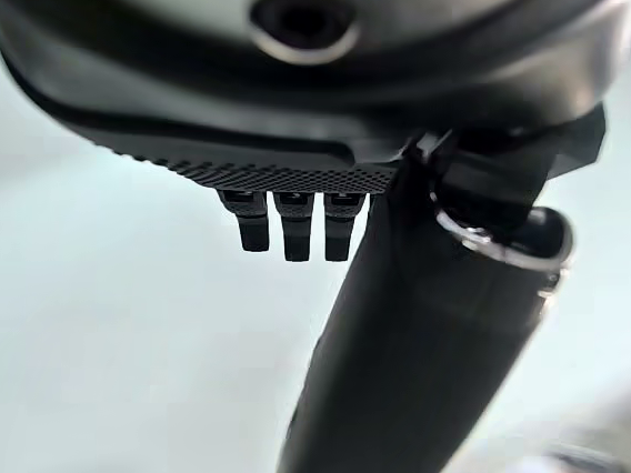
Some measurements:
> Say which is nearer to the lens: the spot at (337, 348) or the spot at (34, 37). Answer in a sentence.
Between the spot at (337, 348) and the spot at (34, 37), the one closer to the camera is the spot at (34, 37).
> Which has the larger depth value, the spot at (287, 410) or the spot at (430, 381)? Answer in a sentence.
Of the spot at (287, 410) and the spot at (430, 381), the one with the larger depth is the spot at (287, 410).
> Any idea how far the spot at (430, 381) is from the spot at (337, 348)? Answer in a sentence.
The spot at (337, 348) lies at a distance from the spot at (430, 381) of about 2.2 cm.
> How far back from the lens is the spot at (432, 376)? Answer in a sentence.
Along the camera's viewing axis, the spot at (432, 376) is 6.9 cm out.
